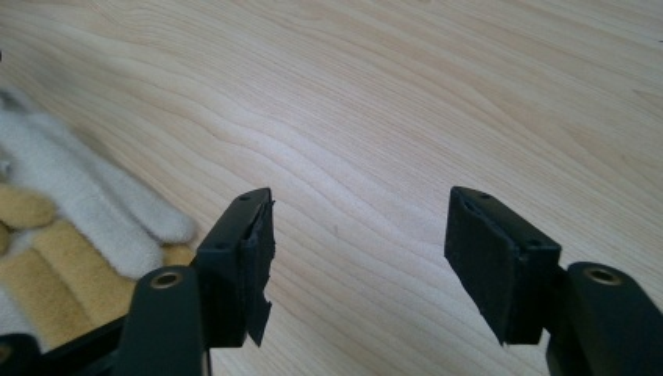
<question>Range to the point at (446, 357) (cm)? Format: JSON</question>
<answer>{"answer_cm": 15.4}</answer>
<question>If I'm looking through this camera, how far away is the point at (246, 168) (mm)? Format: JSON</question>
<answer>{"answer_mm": 203}</answer>
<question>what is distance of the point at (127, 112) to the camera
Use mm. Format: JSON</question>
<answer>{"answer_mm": 227}</answer>
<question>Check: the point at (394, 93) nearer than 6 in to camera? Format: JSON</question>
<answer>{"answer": false}</answer>
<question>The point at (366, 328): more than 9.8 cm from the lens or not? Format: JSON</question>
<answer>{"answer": true}</answer>
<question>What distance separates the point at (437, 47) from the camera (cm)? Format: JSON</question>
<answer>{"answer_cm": 24.3}</answer>
